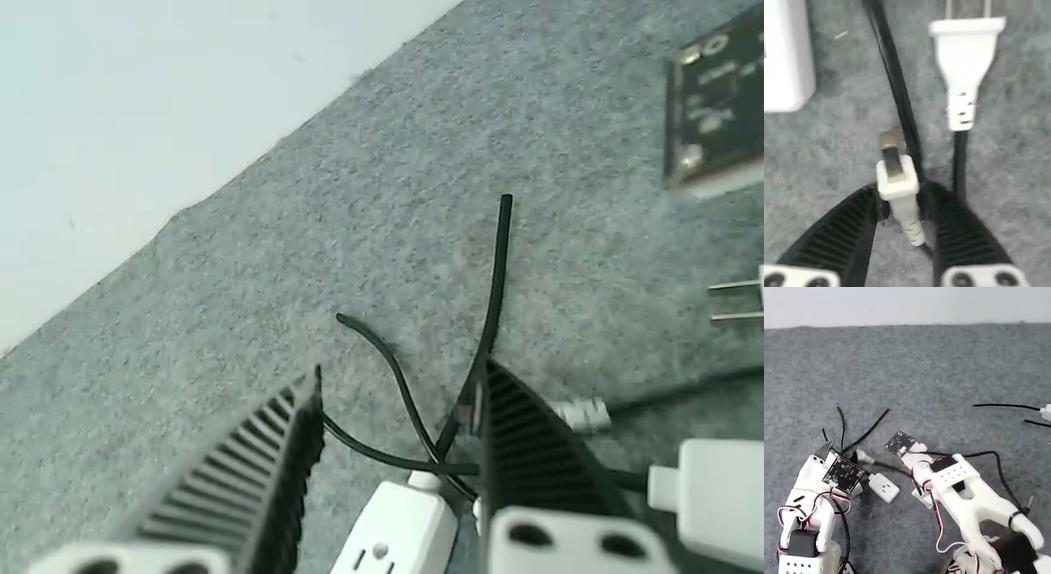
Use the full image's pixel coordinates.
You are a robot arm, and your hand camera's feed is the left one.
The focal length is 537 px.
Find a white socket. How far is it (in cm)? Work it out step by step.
Position in the image: (394, 537)
Edges: (355, 522), (457, 522)
Size in the image = 457 - 355 = 102 px
Physical size ≈ 3.5 cm
Depth = focal length · physical size / size in the image = 537 · 3.5 / 102 = 18.4 cm
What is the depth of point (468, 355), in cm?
22.7
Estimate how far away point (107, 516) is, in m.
0.283
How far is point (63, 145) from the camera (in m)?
0.386
